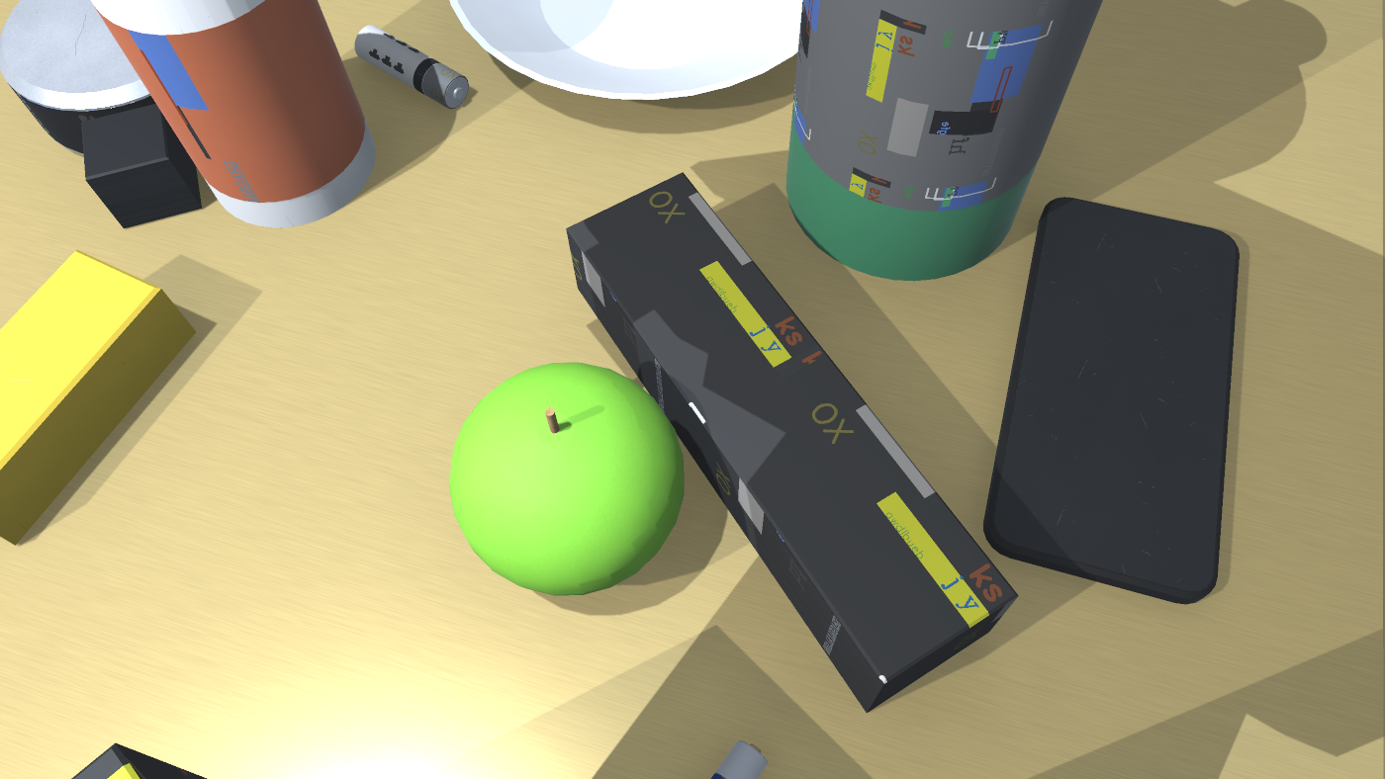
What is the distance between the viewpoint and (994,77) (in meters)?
0.296

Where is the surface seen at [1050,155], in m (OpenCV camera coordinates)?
(0.139, -0.091, 0.410)

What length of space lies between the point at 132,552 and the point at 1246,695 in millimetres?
344

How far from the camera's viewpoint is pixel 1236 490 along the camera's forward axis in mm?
340

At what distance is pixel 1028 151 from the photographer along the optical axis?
0.337 meters

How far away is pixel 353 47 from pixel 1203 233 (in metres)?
0.345

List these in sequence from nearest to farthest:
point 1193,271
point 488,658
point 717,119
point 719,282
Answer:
point 488,658 → point 719,282 → point 1193,271 → point 717,119

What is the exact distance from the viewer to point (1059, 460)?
0.337m

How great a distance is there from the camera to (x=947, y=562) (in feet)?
0.957

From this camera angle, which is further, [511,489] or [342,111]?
[342,111]

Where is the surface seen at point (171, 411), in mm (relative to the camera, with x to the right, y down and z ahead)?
(-178, 8, 360)

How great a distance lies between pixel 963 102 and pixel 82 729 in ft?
1.034

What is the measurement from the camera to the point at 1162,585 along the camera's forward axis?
317 mm

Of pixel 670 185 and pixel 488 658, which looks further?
pixel 670 185

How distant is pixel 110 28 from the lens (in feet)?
1.067

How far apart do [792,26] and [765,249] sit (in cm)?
10.1

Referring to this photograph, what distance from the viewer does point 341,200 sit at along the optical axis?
400mm
